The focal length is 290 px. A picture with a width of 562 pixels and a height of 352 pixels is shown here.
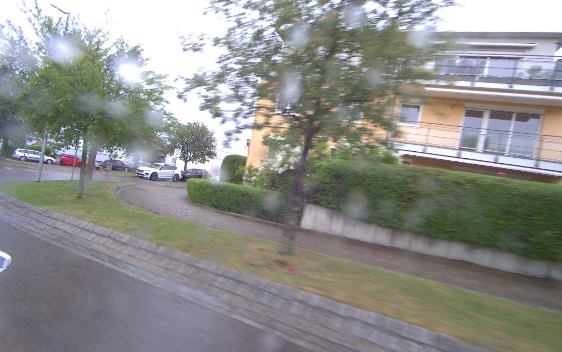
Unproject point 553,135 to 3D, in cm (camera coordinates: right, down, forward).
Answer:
(1147, -197, 1224)

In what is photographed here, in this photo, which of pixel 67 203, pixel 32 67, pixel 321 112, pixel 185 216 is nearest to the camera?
pixel 321 112

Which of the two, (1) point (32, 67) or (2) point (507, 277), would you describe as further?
(2) point (507, 277)

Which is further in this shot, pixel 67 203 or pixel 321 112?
pixel 67 203

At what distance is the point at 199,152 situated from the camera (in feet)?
113

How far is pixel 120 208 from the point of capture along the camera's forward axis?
27.9ft

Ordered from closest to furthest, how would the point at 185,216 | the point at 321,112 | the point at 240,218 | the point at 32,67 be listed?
the point at 321,112 → the point at 32,67 → the point at 185,216 → the point at 240,218

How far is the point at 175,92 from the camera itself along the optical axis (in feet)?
17.3

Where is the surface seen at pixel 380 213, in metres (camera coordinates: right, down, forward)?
(2.85, 0.82, 8.38)

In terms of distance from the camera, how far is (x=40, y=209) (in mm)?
7121

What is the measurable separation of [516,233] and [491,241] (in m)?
0.53

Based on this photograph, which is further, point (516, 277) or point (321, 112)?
point (516, 277)

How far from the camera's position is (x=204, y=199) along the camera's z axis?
1297 centimetres

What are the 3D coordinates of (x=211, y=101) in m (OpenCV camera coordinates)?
(-1.11, -1.24, 4.53)

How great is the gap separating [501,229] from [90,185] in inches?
608

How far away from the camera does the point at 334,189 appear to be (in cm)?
960

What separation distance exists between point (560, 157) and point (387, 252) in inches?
399

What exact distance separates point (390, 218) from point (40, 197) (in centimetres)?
1011

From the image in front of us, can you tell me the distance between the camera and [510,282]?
6589mm

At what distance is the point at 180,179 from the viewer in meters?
30.8

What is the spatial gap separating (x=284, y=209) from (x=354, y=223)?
2.40 metres

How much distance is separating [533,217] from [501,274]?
151cm

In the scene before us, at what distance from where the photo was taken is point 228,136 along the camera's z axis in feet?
15.9
